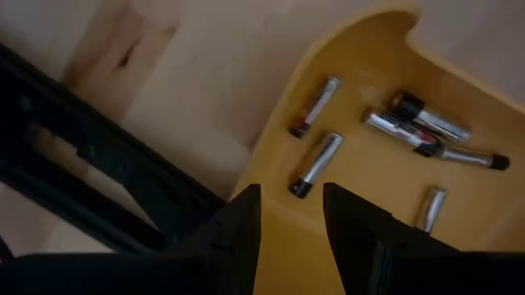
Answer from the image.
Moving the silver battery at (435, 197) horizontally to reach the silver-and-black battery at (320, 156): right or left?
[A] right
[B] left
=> B
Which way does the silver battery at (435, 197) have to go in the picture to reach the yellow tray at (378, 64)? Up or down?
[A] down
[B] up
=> B
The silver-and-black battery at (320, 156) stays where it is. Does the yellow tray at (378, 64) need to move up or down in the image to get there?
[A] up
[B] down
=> B
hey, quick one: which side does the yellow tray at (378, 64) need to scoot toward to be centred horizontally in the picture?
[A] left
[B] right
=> A
